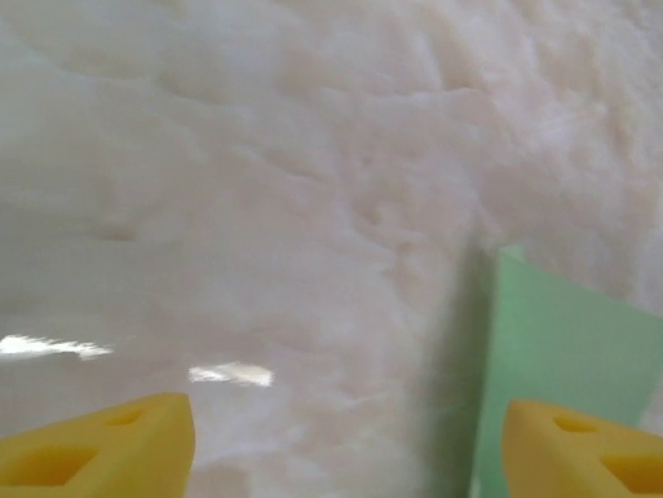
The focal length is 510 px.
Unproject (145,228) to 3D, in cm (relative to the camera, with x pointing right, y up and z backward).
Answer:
(-4.9, 0.6, -13.6)

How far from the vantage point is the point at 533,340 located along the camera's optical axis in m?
0.227

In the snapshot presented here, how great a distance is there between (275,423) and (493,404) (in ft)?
0.337

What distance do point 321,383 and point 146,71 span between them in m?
0.107

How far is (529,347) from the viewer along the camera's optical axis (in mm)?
224

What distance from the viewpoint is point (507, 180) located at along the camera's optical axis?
0.781 feet

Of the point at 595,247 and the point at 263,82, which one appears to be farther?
the point at 595,247

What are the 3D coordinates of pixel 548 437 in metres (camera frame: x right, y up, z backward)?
(0.032, -0.028, -0.074)

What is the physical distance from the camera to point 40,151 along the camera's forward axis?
4.82 inches

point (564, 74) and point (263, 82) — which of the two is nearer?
point (263, 82)

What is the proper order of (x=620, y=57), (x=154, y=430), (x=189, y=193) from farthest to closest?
(x=620, y=57), (x=189, y=193), (x=154, y=430)

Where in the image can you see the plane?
[568,360]

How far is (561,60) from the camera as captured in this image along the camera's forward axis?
0.280m

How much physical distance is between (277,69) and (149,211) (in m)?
0.064

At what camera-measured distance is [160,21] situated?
0.142 meters

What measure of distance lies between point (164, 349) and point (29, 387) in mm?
32

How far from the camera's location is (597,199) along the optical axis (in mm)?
293

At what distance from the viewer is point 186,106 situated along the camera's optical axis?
0.145 m
